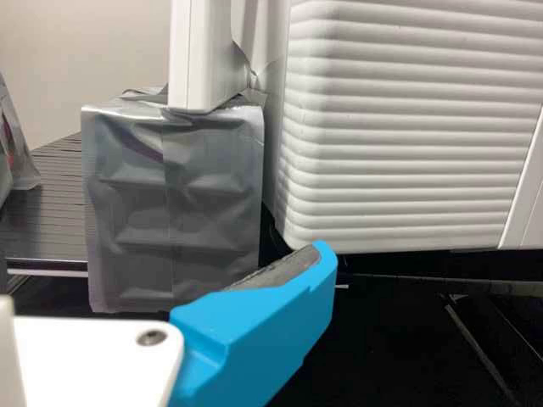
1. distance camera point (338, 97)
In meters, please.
0.174 meters
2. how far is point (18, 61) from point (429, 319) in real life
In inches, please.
39.5 inches
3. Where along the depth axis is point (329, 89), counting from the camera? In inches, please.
6.8 inches
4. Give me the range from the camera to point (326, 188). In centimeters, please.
19.1 centimeters
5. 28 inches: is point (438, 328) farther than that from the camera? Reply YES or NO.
NO
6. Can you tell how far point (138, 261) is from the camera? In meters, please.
0.214 meters
